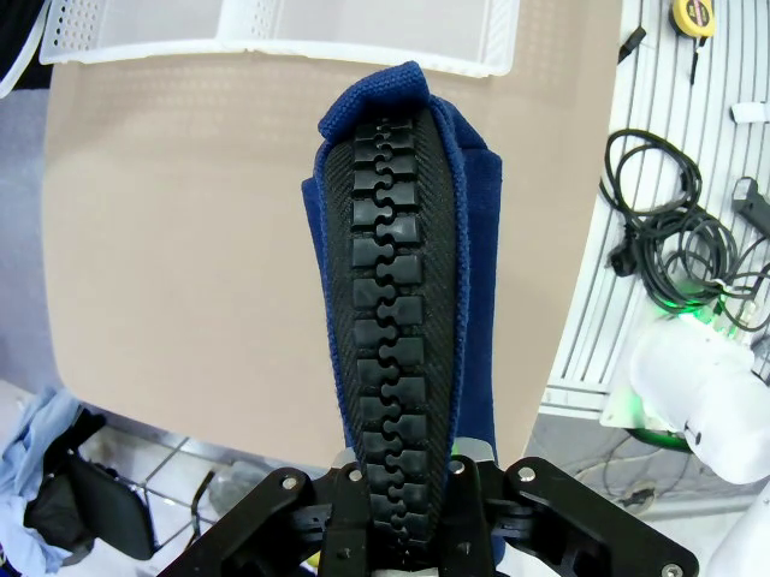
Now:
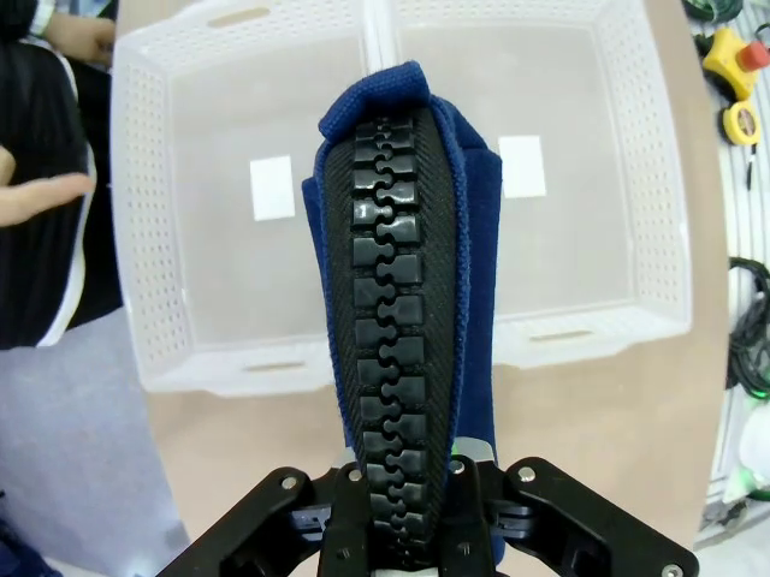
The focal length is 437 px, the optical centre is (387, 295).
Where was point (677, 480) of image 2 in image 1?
[515, 314]
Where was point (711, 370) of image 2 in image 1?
[573, 191]
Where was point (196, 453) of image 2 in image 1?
[67, 152]
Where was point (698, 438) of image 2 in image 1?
[547, 269]
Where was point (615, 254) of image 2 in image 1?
[467, 24]
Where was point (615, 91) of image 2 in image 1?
out of view
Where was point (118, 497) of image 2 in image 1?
hidden
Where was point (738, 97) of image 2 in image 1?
out of view
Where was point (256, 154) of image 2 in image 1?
out of view
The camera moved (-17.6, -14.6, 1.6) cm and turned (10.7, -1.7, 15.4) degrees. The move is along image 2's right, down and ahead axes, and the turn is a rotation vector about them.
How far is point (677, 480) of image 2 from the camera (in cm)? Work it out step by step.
Same point in image 1: (515, 314)
Lens distortion: too large to triangulate
Depth by eye ≈ 37.3 cm
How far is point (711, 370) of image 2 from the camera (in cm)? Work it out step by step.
Same point in image 1: (573, 191)
Lens distortion: too large to triangulate
Depth by eye ≈ 35.7 cm
